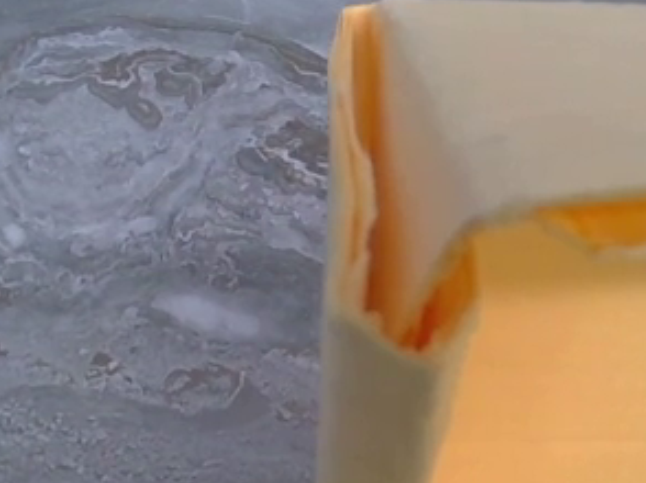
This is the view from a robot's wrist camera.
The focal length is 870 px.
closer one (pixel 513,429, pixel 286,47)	pixel 513,429
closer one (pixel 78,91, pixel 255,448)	pixel 255,448
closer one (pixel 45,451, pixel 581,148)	pixel 581,148
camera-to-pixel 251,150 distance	31.2 cm
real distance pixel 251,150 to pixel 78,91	7.3 cm
